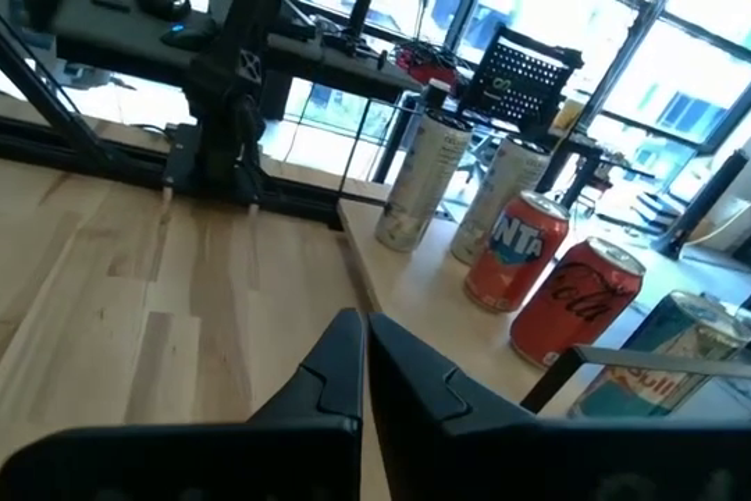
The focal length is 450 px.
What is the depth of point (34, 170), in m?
0.52
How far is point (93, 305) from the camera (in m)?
0.38
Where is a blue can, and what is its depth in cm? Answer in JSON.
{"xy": [689, 329], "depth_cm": 29.9}
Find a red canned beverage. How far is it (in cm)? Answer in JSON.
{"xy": [590, 290], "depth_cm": 37.5}
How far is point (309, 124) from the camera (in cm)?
347.6
